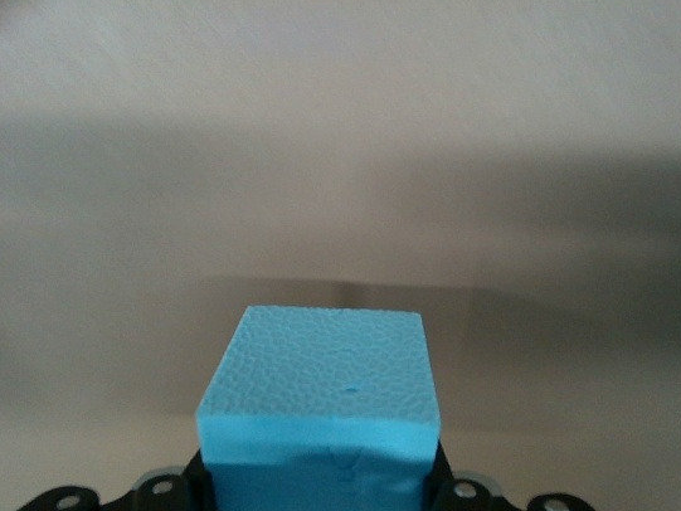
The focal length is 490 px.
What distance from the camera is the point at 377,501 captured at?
12.0cm

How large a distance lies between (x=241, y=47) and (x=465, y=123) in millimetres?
92

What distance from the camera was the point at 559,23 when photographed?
0.598 ft

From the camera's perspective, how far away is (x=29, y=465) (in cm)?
25.9

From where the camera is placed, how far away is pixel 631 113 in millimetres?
191

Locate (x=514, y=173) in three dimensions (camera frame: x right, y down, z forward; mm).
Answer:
(72, -34, 200)

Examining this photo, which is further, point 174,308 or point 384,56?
point 174,308

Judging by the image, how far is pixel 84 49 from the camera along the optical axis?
0.634 ft

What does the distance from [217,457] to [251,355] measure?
2.8cm

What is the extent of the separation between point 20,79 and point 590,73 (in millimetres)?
223

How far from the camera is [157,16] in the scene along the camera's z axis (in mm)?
189

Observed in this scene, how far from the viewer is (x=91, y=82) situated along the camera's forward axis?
19.7 cm

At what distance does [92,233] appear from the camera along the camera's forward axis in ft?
0.709

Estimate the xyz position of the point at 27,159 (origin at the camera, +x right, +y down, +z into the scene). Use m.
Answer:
(-0.130, -0.040, 0.207)

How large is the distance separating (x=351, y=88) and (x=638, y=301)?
0.158 meters

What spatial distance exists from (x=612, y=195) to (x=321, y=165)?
0.122 m

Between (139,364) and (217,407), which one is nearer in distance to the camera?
(217,407)

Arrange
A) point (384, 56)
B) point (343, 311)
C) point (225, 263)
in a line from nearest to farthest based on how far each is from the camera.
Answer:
point (343, 311)
point (384, 56)
point (225, 263)

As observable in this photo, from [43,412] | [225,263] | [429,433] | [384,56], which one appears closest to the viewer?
[429,433]

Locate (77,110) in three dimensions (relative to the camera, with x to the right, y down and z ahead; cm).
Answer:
(-10.5, -5.8, 20.0)

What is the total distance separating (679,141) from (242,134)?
0.176 m

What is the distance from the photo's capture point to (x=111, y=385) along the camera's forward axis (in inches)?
9.46
